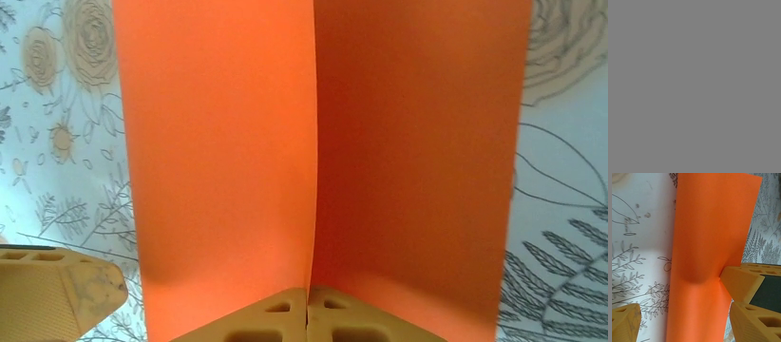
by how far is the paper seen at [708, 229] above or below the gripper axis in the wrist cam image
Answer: up by 45 millimeters
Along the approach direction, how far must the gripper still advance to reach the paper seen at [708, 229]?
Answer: roughly 38 millimeters
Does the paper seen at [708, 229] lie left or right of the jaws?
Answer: right
